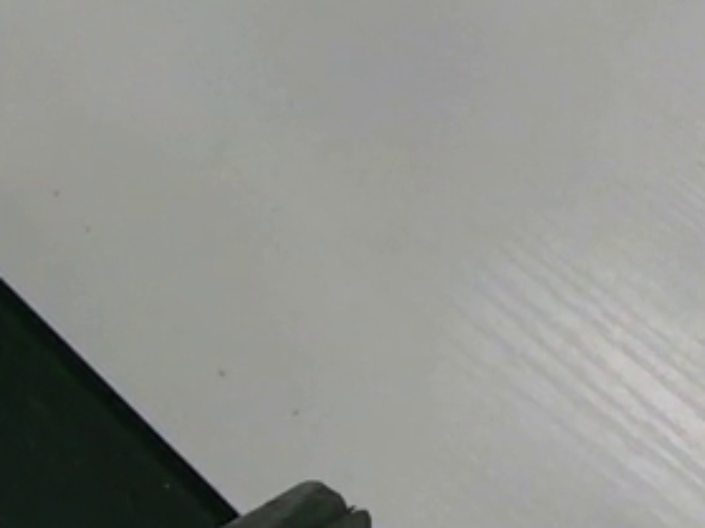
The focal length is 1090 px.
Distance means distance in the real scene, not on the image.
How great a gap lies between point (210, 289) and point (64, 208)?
67mm

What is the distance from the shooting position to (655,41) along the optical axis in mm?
263

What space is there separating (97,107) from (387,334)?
13.1 centimetres

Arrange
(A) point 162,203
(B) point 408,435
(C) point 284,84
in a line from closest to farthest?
(B) point 408,435 < (C) point 284,84 < (A) point 162,203

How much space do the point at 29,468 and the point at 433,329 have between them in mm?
161

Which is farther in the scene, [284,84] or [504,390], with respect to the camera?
[284,84]

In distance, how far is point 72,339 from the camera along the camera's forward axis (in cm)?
37.8

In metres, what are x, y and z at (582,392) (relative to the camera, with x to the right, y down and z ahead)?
(0.057, 0.032, 0.268)

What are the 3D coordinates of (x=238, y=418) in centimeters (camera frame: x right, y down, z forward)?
(-3.2, 4.6, 33.5)

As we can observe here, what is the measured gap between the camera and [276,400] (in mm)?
327

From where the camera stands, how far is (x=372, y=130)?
31.2 centimetres

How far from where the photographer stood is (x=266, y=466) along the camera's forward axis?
328 millimetres

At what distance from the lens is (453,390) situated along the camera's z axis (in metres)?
0.29

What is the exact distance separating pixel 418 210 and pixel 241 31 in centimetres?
8.2

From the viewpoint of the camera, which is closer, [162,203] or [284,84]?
[284,84]

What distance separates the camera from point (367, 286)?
310mm

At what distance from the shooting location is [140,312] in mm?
361

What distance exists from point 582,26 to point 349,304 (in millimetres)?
99

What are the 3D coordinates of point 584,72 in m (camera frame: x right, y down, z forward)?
(0.058, -0.048, 0.274)

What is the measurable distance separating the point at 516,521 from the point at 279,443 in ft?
0.26

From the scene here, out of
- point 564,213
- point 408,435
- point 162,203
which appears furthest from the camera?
point 162,203

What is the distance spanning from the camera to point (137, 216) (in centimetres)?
36.4

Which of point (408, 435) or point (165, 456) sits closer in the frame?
point (408, 435)
